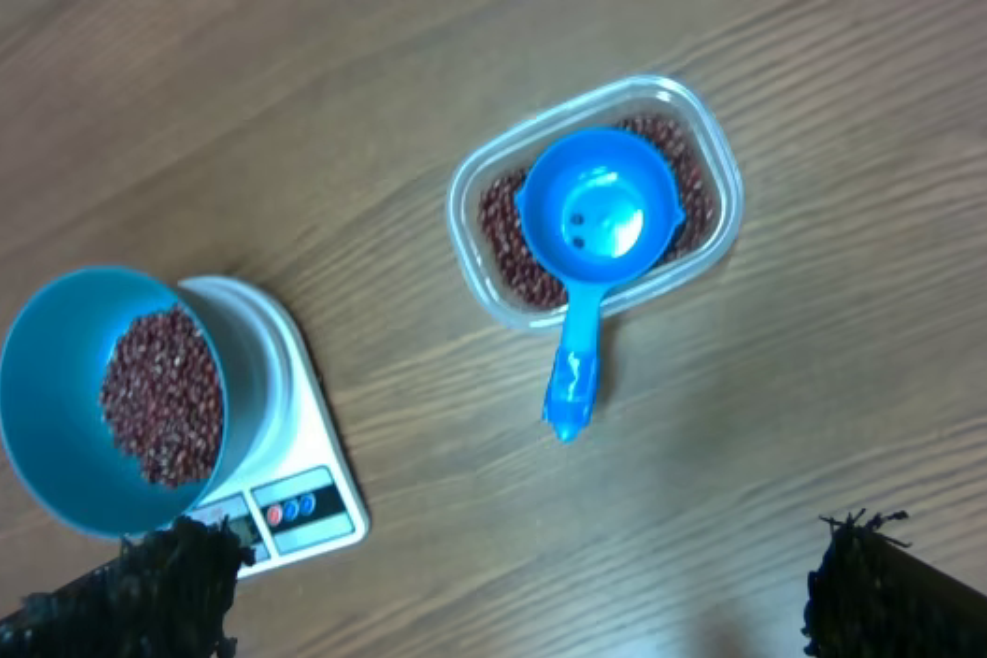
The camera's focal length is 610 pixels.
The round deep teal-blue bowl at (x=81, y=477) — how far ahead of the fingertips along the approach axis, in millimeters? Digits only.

252

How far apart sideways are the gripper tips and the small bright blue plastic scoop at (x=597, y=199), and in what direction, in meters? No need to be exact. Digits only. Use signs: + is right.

+0.04

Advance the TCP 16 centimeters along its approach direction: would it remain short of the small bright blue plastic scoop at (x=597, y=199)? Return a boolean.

True

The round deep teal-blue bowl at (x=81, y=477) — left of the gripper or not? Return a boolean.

True

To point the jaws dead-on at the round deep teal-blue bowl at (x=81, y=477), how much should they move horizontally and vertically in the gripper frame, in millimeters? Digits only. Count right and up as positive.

(-303, -184)

